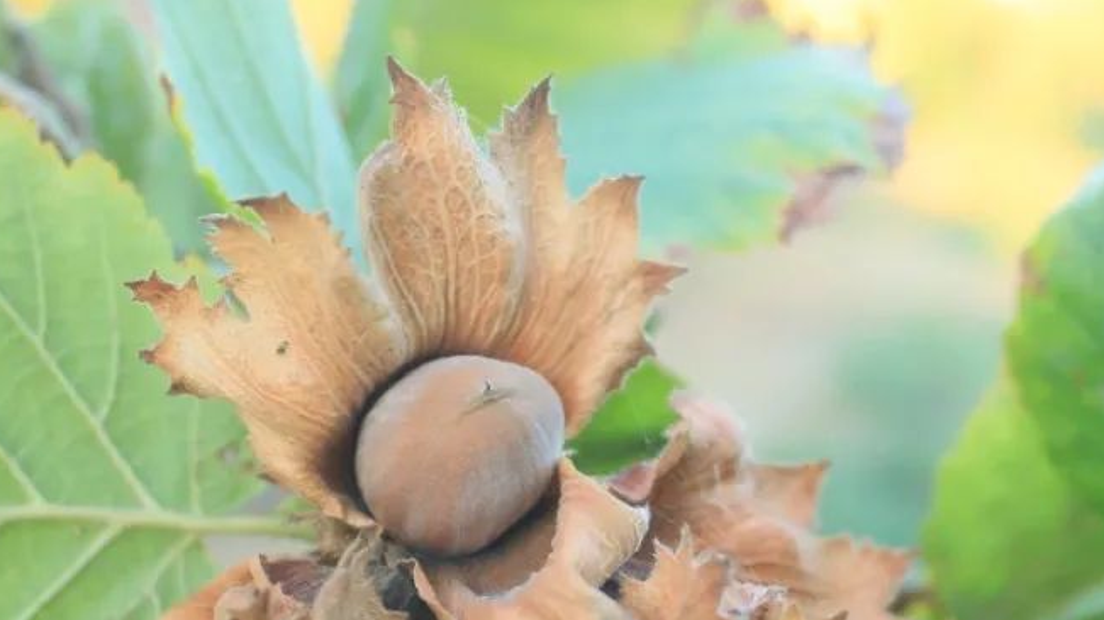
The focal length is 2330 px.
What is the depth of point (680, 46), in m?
0.32
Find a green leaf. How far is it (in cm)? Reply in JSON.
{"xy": [233, 31], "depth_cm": 24.3}
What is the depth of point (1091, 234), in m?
0.24
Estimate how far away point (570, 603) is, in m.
0.18
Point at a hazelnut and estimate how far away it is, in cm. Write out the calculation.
Location: (460, 453)
Endpoints: (372, 515), (552, 385)
Span in pixels = √((552 − 372)² + (515 − 385)²) = 222 px
Physical span ≈ 1.9 cm
Distance from the camera = focal length × physical span / span in pixels = 2330 × 1.9 / 222 = 19.9 cm
